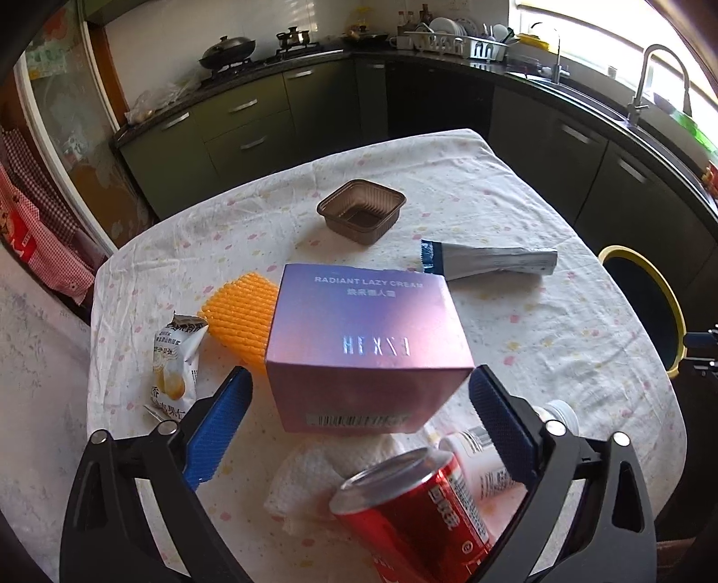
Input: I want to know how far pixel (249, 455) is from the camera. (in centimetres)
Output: 15.7 cm
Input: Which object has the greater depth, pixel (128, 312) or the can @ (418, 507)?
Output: Pixel (128, 312)
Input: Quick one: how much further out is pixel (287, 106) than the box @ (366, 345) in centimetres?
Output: 102.5 cm
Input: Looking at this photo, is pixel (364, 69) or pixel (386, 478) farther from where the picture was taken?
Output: Pixel (364, 69)
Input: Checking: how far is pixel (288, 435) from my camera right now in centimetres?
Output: 16.5 cm
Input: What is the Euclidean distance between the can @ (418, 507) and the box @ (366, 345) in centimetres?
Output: 6.7 cm
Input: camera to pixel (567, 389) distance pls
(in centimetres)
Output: 15.8 cm
